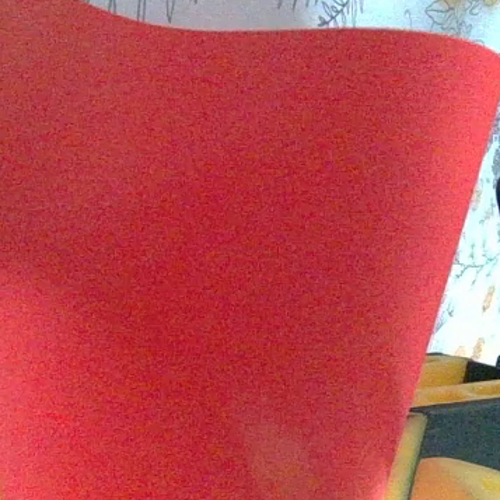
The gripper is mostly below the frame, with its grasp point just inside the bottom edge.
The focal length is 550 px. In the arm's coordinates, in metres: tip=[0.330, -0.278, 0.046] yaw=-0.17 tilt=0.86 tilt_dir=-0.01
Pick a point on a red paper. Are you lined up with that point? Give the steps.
Red paper: at (126, 262)
Spot straight below the gripper: (164, 467)
Error right in the picture ≈ -0.001 m
Error up in the picture ≈ 0.038 m
Picture right, in the arm's axes = (cos(yaw), sin(yaw)) = (cos(-0.17), sin(-0.17)) = (0.986, -0.169)
Picture up, in the arm's axes = (-sin(yaw), cos(yaw)) = (0.169, 0.986)
Move = error right · picture right + error up · picture up = -0.001 · (0.986, -0.169) + 0.038 · (0.169, 0.986) = (0.005, 0.038) m
New position = tip + move = (0.330, -0.278) + (0.005, 0.038) = (0.335, -0.240) m
Distance to move = √(0.005² + 0.038²) = 0.038 m
Lined up (within 0.02 m)? 0.038 ≥ 0.02, so no
